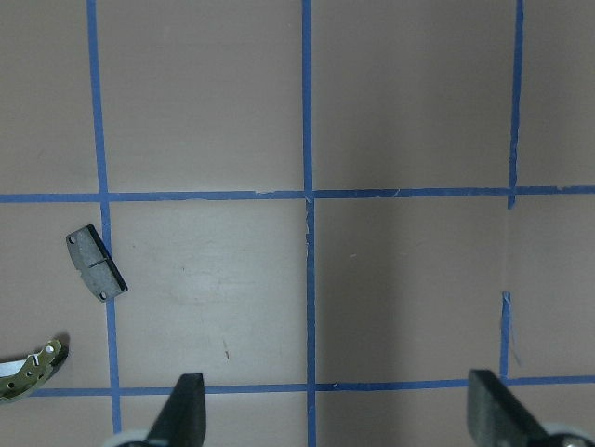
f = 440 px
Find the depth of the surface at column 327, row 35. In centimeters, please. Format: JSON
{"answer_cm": 47.1}

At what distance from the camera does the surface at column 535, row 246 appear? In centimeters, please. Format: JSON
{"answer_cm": 53.5}

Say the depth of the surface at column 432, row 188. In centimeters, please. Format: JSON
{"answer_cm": 51.2}

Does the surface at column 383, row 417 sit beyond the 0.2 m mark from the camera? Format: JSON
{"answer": true}

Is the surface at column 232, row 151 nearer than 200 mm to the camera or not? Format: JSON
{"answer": false}

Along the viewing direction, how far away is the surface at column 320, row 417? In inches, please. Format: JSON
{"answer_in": 21.5}

